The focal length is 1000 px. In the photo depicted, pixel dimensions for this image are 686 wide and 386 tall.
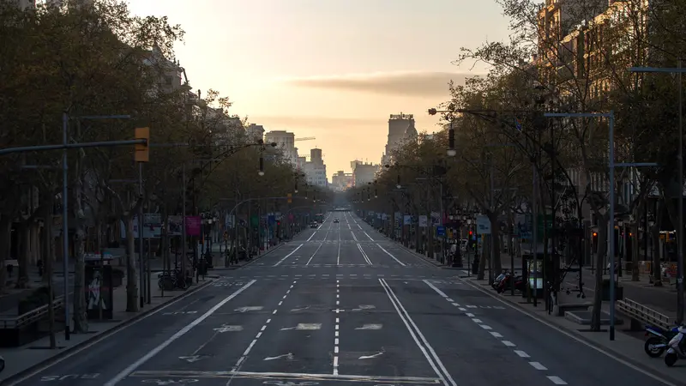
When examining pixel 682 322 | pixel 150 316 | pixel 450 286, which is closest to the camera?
pixel 682 322

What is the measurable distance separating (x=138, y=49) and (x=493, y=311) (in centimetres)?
2187

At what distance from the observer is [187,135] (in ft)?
208

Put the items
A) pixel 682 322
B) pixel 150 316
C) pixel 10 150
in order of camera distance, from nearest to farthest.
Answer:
pixel 10 150, pixel 682 322, pixel 150 316

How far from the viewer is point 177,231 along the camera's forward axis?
72.6 metres

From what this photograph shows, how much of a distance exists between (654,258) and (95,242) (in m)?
38.0

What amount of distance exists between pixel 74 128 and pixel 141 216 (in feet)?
36.2

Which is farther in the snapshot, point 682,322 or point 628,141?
point 628,141

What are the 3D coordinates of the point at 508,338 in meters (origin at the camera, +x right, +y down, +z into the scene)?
(6.34, 5.58, 38.28)

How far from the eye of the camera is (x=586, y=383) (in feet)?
88.3

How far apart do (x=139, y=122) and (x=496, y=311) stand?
20.2m

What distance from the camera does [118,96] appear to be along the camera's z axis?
44.7 meters

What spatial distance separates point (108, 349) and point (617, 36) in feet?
78.1

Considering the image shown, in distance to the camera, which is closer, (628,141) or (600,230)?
(600,230)

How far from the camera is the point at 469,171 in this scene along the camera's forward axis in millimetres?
77688

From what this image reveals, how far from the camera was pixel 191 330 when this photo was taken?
4172 cm

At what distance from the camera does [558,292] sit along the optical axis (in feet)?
163

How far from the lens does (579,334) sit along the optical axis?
39906 millimetres

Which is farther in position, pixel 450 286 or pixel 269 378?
pixel 450 286

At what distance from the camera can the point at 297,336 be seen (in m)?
38.4

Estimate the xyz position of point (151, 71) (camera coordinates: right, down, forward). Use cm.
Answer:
(-949, -601, 4938)

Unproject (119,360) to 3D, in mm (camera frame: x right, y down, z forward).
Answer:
(-7203, 5405, 32156)

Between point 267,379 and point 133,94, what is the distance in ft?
68.0
